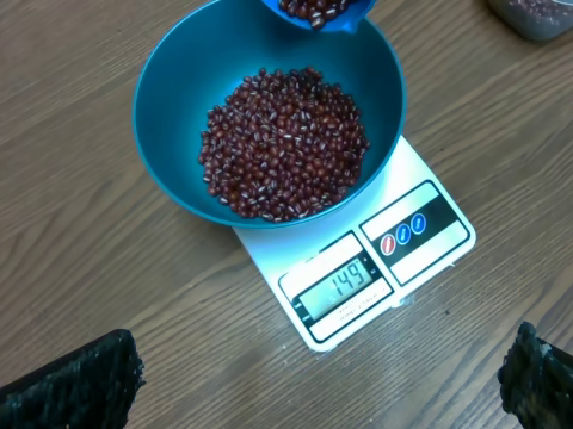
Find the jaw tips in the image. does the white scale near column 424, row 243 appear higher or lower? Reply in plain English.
The white scale near column 424, row 243 is higher in the image.
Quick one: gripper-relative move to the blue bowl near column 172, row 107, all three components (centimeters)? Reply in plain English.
11.0 centimetres to the left, 2.1 centimetres up and 20.7 centimetres forward to get there.
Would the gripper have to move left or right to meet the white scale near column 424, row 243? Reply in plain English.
From what I can see, right.
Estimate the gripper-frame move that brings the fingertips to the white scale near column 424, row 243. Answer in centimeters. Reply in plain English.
The fingertips will meet the white scale near column 424, row 243 after a gripper-frame move of 7.2 centimetres to the right, 7.6 centimetres down and 18.5 centimetres forward.
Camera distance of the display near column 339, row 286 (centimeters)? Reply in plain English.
28.7 centimetres.
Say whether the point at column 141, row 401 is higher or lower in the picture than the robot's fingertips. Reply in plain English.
In the picture, the point at column 141, row 401 appears lower than the robot's fingertips.
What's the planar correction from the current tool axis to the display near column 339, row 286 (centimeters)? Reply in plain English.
In the gripper's frame, pointing the fingers straight at the display near column 339, row 286 calls for a shift of 0.8 centimetres to the right and 10.1 centimetres down.
